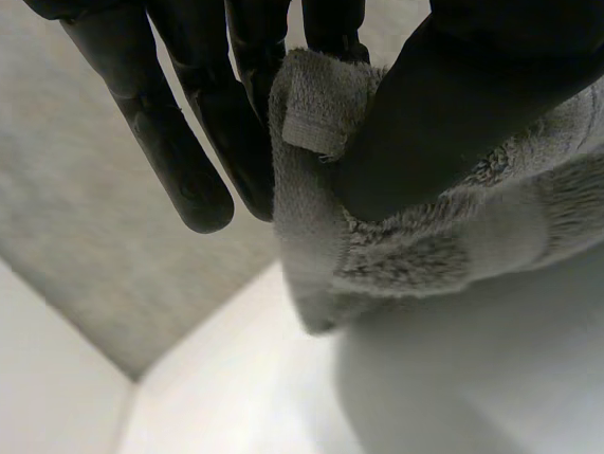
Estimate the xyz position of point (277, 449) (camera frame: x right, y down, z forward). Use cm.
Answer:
(-1.9, 17.5, 32.8)

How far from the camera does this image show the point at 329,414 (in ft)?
1.046

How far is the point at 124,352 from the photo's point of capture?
0.686 meters

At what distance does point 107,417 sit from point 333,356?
0.369 metres

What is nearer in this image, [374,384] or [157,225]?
[374,384]

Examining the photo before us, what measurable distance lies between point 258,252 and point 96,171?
27.8 centimetres

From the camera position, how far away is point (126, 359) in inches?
27.08

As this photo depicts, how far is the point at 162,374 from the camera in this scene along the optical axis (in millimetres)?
636

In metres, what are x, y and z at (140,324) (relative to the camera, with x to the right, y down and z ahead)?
(-0.263, 0.159, 0.685)

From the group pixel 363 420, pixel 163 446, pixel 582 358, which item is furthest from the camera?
pixel 163 446

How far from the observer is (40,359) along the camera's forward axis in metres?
0.541

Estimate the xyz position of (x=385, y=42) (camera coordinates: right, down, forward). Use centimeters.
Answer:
(14.4, -31.7, 70.4)

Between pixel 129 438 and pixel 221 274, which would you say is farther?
pixel 221 274

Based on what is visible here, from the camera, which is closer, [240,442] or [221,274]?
[240,442]

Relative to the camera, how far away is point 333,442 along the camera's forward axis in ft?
0.960

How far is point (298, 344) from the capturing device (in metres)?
0.436

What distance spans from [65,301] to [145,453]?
30.5 cm

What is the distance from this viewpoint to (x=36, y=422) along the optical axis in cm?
46.6

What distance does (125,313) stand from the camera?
67.8 cm

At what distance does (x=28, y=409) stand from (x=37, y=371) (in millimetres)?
60

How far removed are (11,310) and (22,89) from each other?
1.015 feet

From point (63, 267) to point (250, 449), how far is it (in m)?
0.456

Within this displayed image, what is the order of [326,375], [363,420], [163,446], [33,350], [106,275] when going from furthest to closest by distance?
[106,275] > [33,350] > [163,446] > [326,375] > [363,420]
